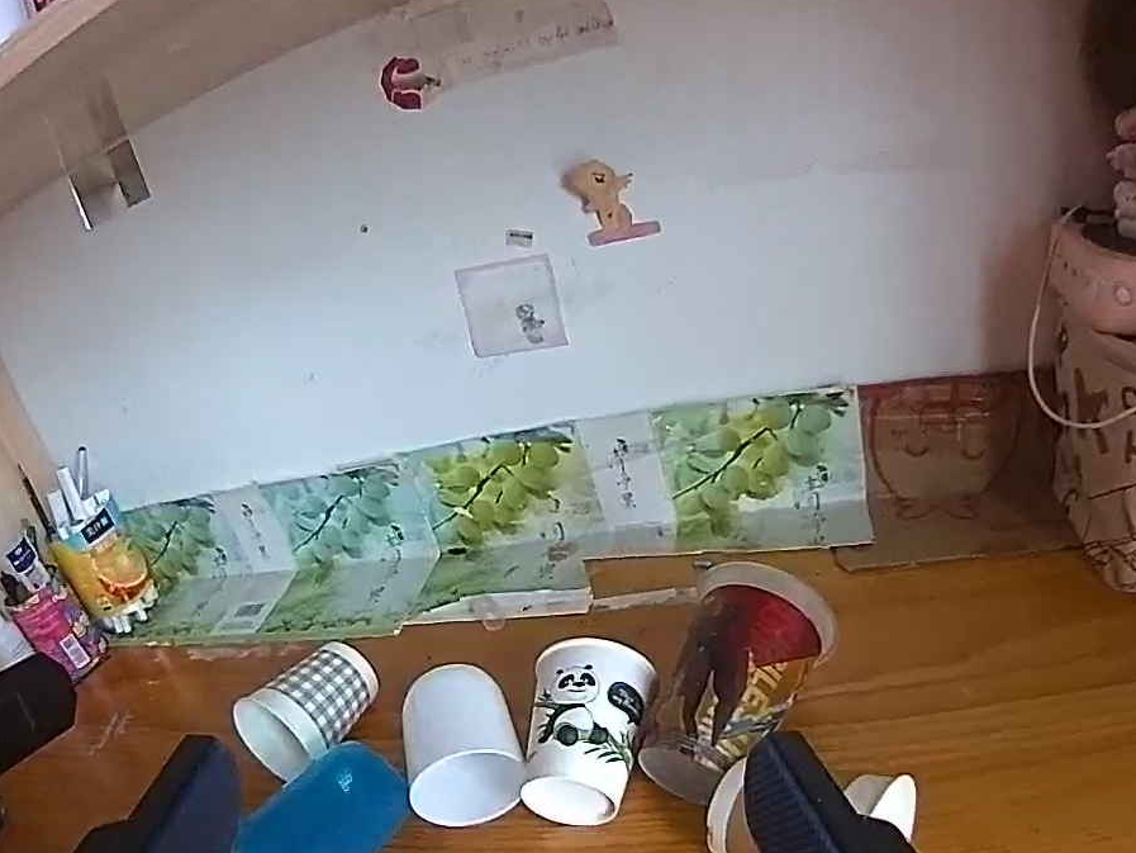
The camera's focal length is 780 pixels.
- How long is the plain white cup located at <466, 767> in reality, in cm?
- 9.7 centimetres
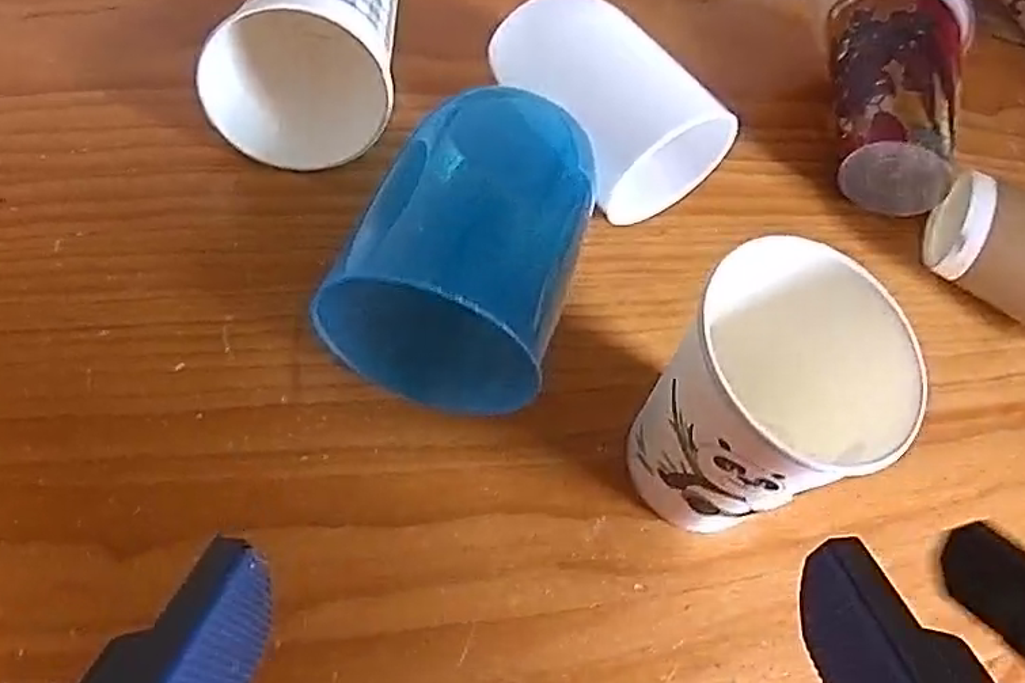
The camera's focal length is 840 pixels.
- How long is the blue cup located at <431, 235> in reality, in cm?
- 10.9 centimetres
